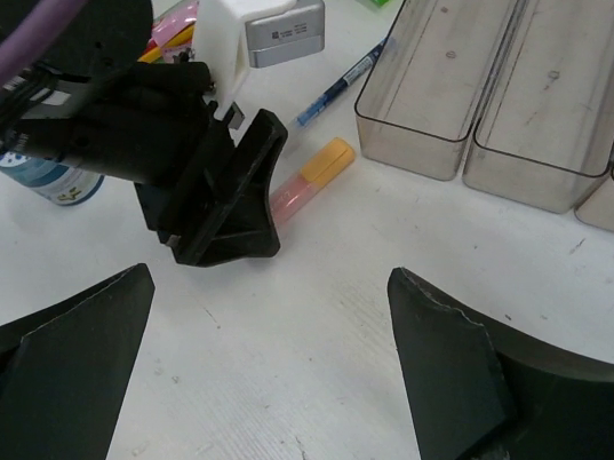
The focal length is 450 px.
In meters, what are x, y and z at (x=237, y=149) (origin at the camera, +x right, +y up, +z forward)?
(-0.037, 0.043, 0.238)

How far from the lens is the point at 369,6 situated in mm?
412

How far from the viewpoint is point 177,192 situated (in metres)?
0.239

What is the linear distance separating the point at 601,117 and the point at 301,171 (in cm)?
22.5

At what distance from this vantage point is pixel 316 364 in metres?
0.311

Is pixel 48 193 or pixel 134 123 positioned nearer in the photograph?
pixel 134 123

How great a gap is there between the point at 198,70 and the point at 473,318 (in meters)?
0.178

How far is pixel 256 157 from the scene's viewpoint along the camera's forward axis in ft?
0.763

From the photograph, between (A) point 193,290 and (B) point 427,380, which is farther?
(A) point 193,290

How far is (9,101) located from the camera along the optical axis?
0.156m

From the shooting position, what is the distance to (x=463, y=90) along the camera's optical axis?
364 millimetres

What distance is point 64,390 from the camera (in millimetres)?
91

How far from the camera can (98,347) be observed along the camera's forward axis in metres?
0.107

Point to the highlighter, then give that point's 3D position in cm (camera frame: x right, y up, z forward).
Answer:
(311,176), at (0.3, 4.1, 34.5)

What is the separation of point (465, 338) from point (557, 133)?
1.007 ft

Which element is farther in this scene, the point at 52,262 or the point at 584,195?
the point at 52,262

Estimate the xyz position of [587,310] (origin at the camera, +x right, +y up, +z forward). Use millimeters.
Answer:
(181, -52, 294)

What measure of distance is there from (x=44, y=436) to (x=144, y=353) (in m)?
0.267
